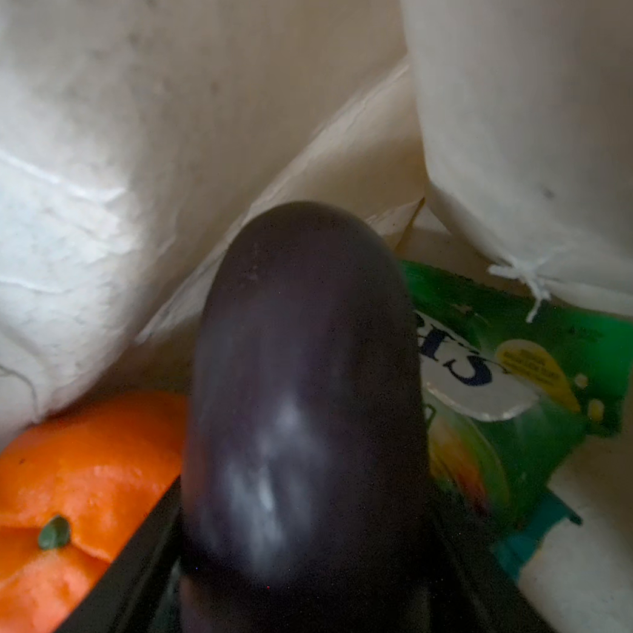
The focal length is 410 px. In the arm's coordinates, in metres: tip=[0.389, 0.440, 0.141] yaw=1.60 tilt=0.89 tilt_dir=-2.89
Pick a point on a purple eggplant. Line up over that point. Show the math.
Purple eggplant: at (304, 480)
Going straight down, the gripper lands at: (299, 497)
Gap right in the picture ≈ 0.010 m
Gap up in the picture ≈ 0.006 m
Picture right, in the arm's axes = (cos(yaw), sin(yaw)) = (cos(1.60), sin(1.60)) = (-0.029, 1.000)
Picture up, in the arm's axes = (-sin(yaw), cos(yaw)) = (-1.000, -0.029)
Move = gap right × picture right + gap up × picture up = 0.010 × (-0.029, 1.000) + 0.006 × (-1.000, -0.029) = (-0.006, 0.010) m
Goal = tip + move = (0.389, 0.440) + (-0.006, 0.010) = (0.383, 0.450) m
Distance to move = √((-0.006)² + 0.010²) = 0.012 m
Lined up before the move (within 0.02 m)? 0.012 < 0.02, so yes
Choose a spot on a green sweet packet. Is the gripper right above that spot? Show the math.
Green sweet packet: at (526, 387)
Going straight down, the gripper lands at: (299, 497)
Gap right in the picture ≈ 0.059 m
Gap up in the picture ≈ 0.025 m
Picture right, in the arm's axes = (cos(yaw), sin(yaw)) = (cos(1.60), sin(1.60)) = (-0.029, 1.000)
Picture up, in the arm's axes = (-sin(yaw), cos(yaw)) = (-1.000, -0.029)
Move = gap right × picture right + gap up × picture up = 0.059 × (-0.029, 1.000) + 0.025 × (-1.000, -0.029) = (-0.027, 0.058) m
Goal = tip + move = (0.389, 0.440) + (-0.027, 0.058) = (0.362, 0.498) m
Distance to move = √((-0.027)² + 0.058²) = 0.064 m
Lined up (within 0.02 m)? 0.064 ≥ 0.02, so no
